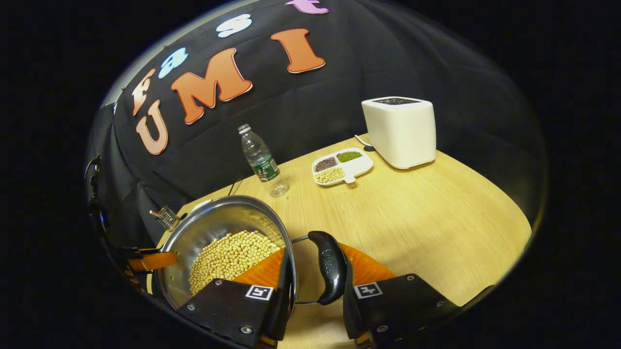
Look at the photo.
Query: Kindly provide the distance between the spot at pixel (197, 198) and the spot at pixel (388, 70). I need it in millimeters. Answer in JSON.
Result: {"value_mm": 1256}
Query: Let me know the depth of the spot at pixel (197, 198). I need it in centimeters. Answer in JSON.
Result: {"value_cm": 72.8}
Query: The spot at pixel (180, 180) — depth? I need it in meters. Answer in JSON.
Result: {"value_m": 0.652}
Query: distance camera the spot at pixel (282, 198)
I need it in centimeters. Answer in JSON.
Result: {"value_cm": 40.3}
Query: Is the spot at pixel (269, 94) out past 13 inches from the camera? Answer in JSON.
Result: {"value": true}
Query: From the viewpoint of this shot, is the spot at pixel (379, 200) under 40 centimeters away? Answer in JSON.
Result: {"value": true}
